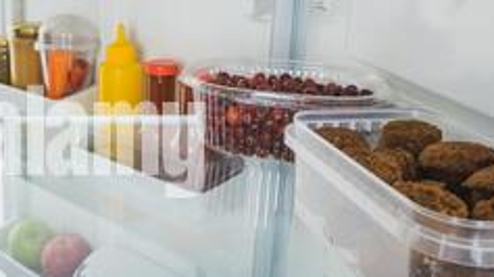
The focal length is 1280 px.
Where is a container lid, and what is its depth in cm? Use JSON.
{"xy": [290, 69], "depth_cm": 113.1}
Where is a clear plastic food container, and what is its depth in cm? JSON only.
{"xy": [272, 98], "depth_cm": 104.1}
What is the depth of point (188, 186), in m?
1.050
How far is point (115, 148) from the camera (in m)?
1.101
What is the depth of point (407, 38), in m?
1.037
